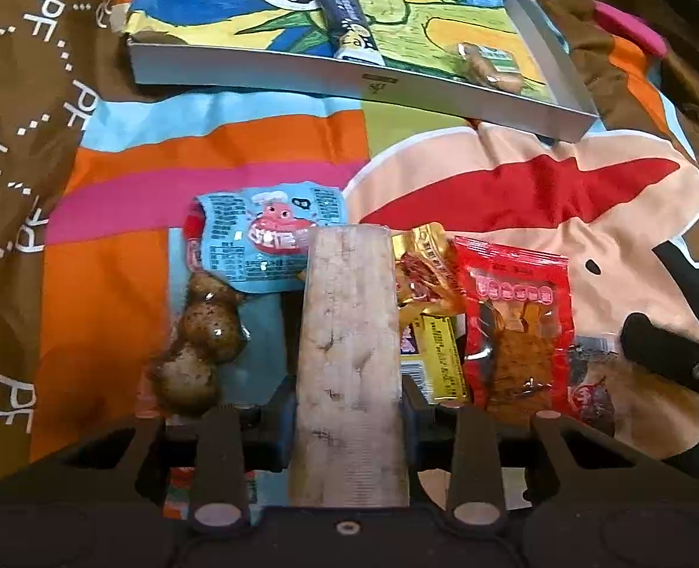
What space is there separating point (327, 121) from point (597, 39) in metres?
0.310

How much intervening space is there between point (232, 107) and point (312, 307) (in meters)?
0.189

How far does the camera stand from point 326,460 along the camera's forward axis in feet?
0.378

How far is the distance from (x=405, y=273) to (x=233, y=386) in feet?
0.370

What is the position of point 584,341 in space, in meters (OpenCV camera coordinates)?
(0.145, 0.036, 0.245)

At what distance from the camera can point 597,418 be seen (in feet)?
0.702

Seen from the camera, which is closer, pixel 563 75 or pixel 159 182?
pixel 159 182

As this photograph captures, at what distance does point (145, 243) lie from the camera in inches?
8.58

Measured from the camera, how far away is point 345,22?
30.0 cm

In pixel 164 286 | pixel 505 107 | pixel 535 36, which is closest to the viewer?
pixel 164 286

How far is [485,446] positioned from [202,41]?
1.065 feet

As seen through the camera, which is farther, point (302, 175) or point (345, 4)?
point (345, 4)

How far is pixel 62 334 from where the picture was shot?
190 mm

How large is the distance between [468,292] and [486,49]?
0.679 feet

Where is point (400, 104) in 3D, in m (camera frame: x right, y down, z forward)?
(0.036, -0.126, 0.291)

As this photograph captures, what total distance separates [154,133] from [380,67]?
0.515ft

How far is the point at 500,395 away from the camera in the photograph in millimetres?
220

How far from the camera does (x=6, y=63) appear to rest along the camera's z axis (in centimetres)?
18.8

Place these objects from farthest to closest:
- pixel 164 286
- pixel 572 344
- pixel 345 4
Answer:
pixel 345 4 > pixel 572 344 > pixel 164 286

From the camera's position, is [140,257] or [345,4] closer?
[140,257]

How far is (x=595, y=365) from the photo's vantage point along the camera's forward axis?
0.770 ft

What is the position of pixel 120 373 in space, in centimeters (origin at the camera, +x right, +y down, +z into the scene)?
(-11.0, 4.3, 19.0)

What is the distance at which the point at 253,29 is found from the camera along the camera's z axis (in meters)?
0.303
